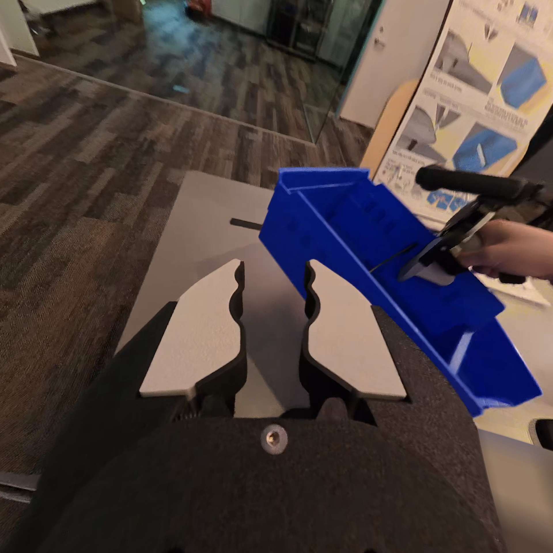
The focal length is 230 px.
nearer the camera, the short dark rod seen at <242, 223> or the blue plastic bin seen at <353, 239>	The blue plastic bin
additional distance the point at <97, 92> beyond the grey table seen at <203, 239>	62.3 inches
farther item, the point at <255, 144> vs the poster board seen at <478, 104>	The point at <255, 144>
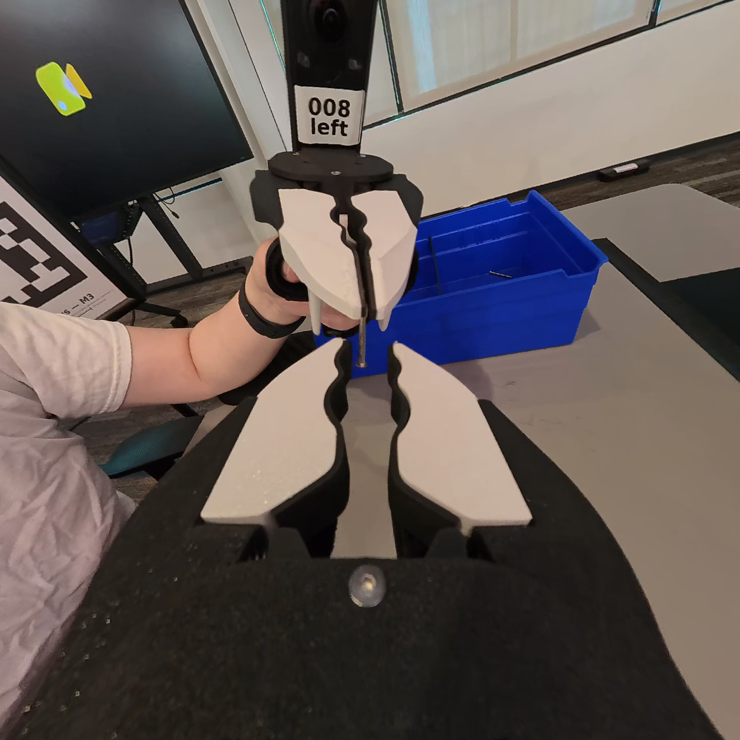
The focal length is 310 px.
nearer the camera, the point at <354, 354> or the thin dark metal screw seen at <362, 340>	The thin dark metal screw seen at <362, 340>
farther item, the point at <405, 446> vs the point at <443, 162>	The point at <443, 162>
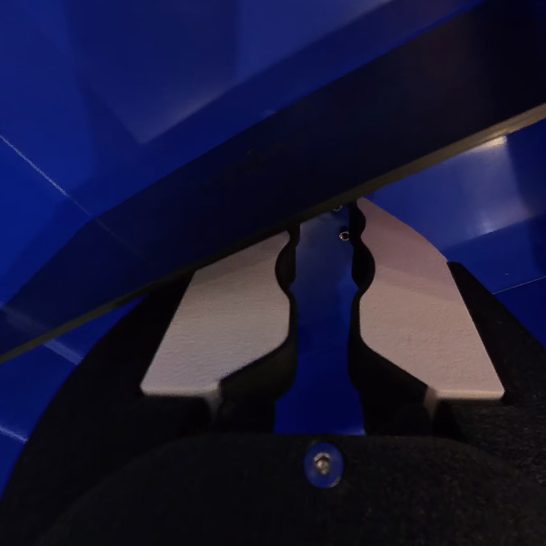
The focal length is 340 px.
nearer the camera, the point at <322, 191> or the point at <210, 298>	The point at <322, 191>
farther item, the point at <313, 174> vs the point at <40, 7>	The point at <40, 7>
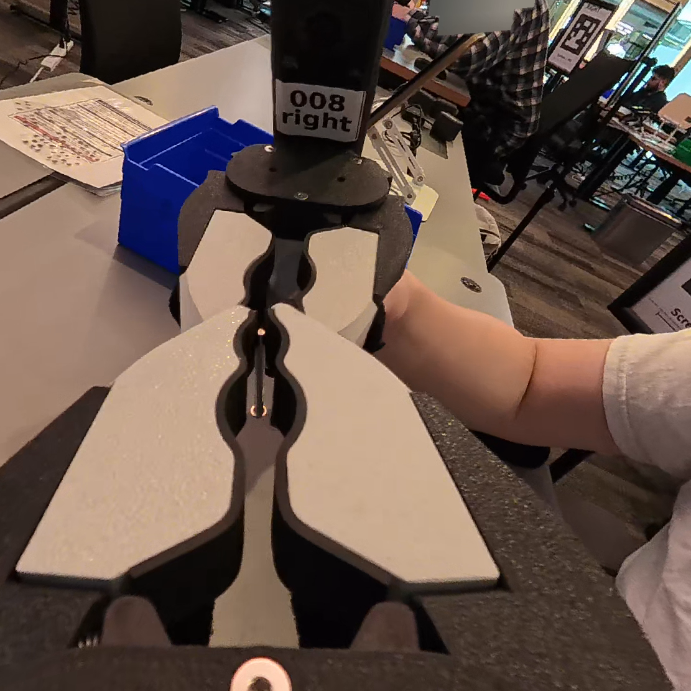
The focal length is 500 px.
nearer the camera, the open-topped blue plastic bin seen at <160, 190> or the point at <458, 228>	The open-topped blue plastic bin seen at <160, 190>
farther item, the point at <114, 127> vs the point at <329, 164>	The point at <114, 127>
